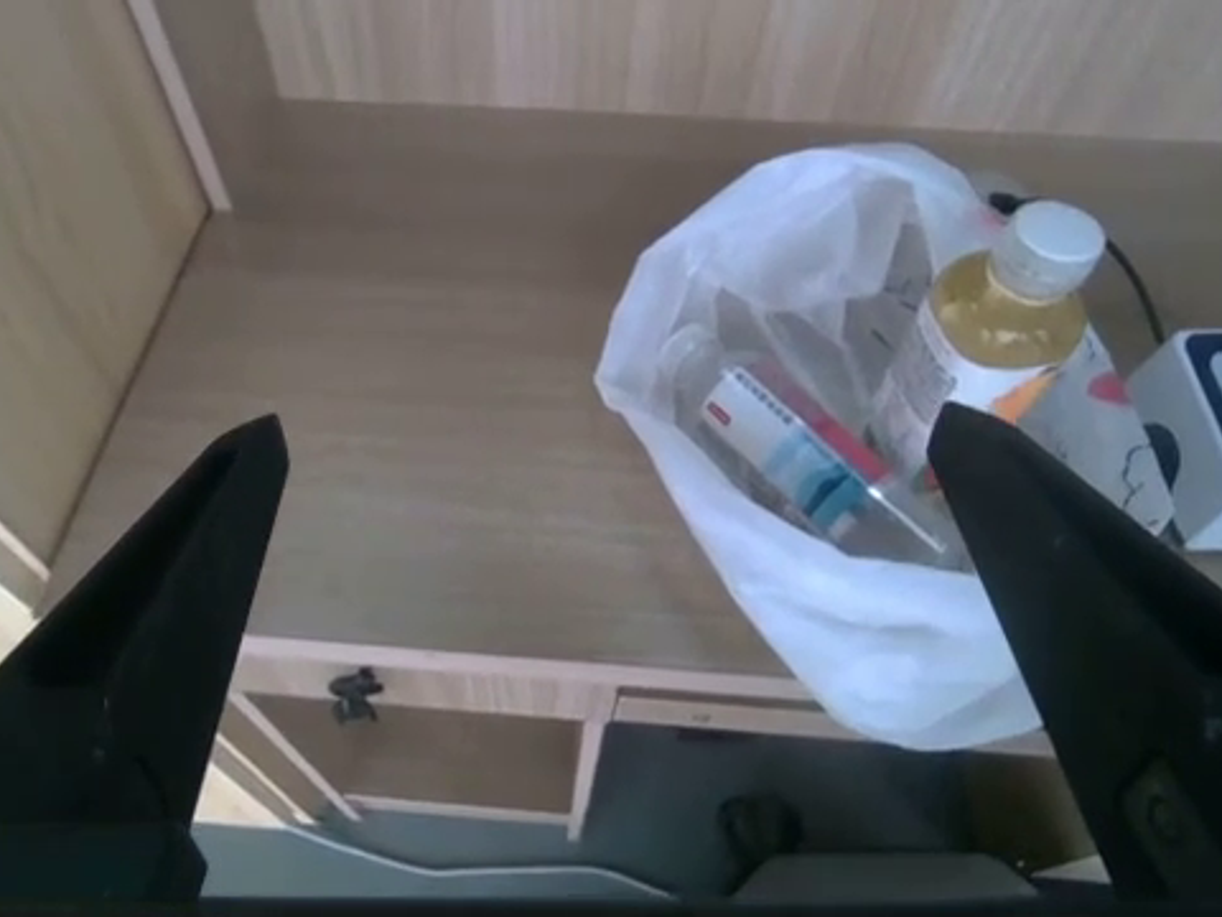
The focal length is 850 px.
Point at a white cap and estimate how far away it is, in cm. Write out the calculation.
Location: (1050, 245)
Endpoints: (1009, 226), (1086, 277)
Apparent size = √((1086 - 1009)² + (277 - 226)²) = 92 px
Physical size ≈ 3.8 cm
Depth = focal length × physical size / apparent size = 850 × 3.8 / 92 = 35.1 cm
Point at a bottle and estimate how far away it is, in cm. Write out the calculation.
Location: (994, 334)
Endpoints: (897, 461), (1081, 211)
Apparent size = √((1081 - 897)² + (461 - 211)²) = 310 px
Physical size ≈ 15.3 cm
Depth = focal length × physical size / apparent size = 850 × 15.3 / 310 = 42.0 cm
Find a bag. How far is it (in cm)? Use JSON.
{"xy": [795, 263], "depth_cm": 54.5}
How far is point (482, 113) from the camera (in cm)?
69.5
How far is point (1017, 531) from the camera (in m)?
0.108
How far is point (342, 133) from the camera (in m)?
0.680
